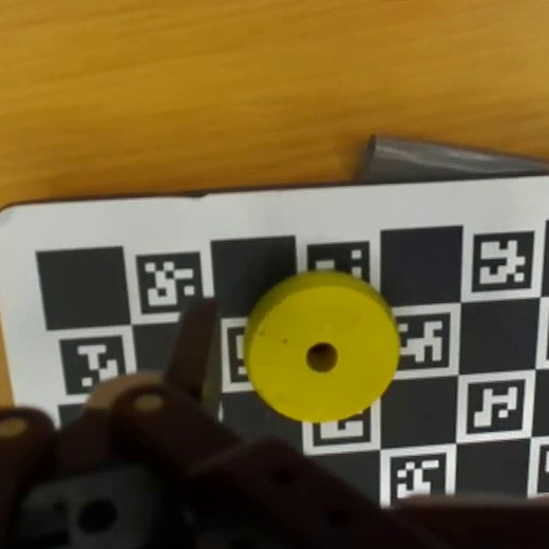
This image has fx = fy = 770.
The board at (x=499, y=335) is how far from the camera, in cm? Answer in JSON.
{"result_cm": 19.3}
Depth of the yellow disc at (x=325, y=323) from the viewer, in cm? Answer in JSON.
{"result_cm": 17.8}
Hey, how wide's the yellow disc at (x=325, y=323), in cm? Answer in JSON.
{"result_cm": 3.7}
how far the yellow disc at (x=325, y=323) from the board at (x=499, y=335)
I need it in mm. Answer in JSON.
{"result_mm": 47}
